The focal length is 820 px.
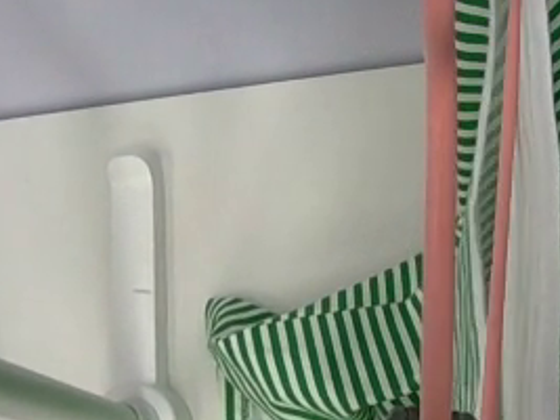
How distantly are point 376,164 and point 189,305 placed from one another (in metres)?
0.156

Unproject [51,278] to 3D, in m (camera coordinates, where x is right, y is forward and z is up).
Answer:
(-0.151, 0.590, -0.048)

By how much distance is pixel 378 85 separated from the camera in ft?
1.935

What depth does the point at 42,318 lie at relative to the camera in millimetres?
581

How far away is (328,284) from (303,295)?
0.70 inches

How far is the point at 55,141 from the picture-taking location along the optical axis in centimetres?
62.9

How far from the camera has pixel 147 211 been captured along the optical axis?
0.571 m

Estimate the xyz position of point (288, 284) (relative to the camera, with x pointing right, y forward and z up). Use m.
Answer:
(0.006, 0.550, -0.050)

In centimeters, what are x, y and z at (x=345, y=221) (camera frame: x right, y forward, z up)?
(4.4, 55.7, -0.8)

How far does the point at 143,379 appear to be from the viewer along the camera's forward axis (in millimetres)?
530

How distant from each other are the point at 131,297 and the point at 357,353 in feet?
0.509

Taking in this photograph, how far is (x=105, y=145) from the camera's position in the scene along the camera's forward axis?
2.030 ft

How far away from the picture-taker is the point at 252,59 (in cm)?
58.7

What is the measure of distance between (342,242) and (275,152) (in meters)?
0.082

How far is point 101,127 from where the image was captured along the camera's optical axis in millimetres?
625

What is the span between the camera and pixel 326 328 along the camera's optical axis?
0.502 meters
